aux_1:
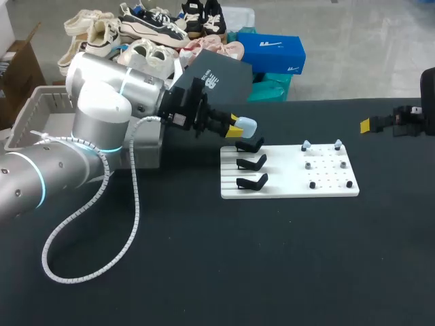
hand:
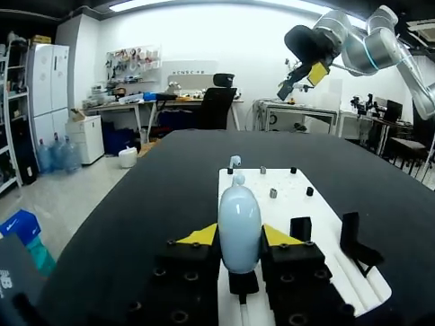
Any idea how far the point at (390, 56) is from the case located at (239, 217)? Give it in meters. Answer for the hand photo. 0.51
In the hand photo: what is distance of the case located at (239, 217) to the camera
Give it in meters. 0.09
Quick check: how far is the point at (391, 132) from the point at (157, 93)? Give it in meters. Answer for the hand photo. 4.12
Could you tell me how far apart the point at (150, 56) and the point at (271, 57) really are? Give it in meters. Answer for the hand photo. 2.05
